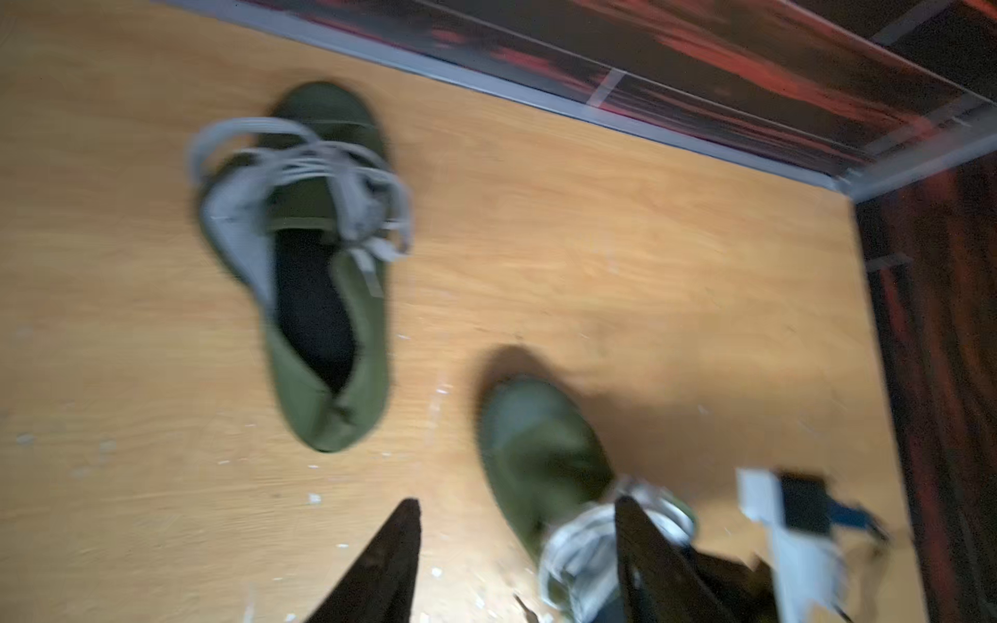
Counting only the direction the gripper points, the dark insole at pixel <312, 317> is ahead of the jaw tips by 13 centimeters.
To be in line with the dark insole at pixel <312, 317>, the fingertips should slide 12 centimeters left.
